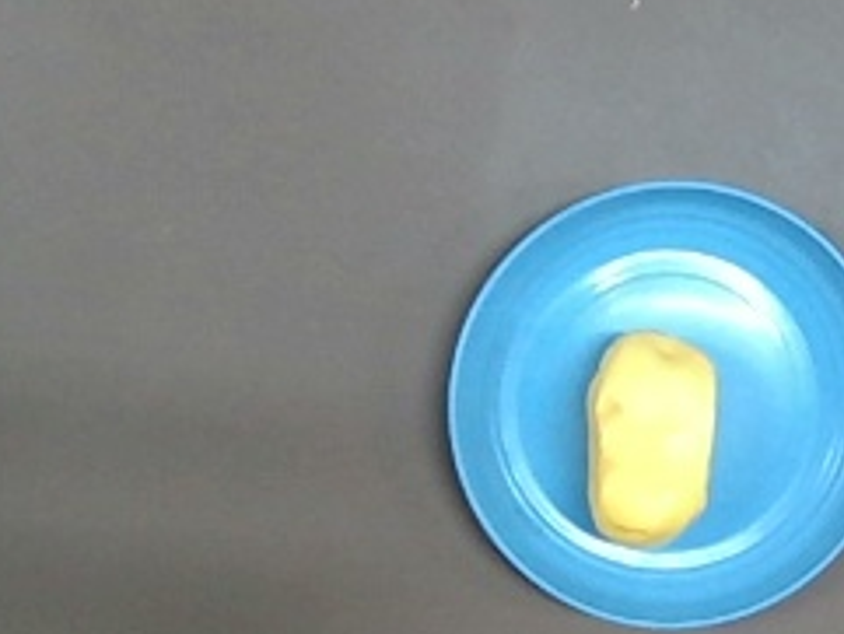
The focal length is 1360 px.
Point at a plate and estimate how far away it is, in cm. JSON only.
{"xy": [719, 271], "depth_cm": 60.6}
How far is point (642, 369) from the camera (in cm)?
57.0
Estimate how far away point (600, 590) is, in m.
0.606
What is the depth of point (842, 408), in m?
0.610
